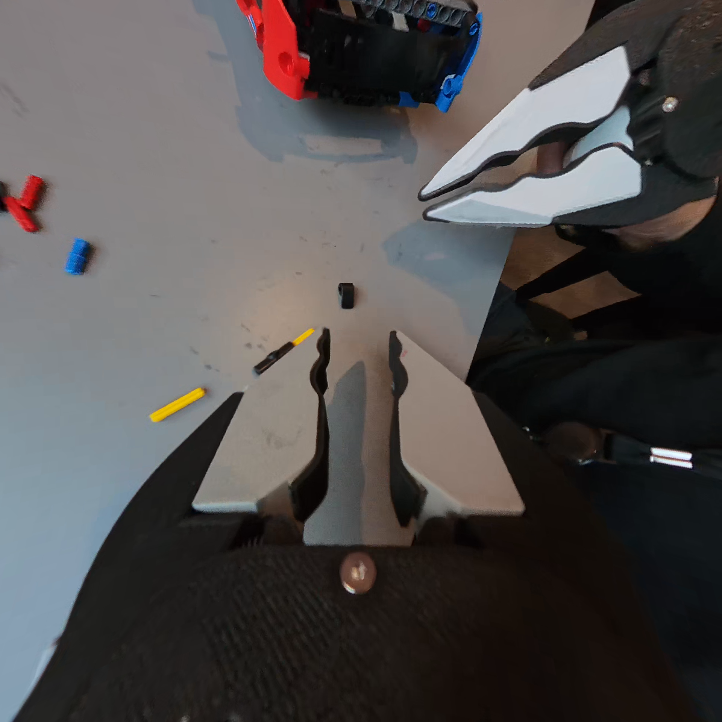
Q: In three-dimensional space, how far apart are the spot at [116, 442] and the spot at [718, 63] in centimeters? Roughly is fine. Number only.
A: 31
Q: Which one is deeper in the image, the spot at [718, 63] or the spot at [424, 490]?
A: spot at [718, 63]
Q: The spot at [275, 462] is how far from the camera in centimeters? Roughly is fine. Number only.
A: 7
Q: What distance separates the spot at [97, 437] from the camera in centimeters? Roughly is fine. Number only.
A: 13
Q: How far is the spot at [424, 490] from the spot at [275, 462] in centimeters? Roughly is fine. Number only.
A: 4
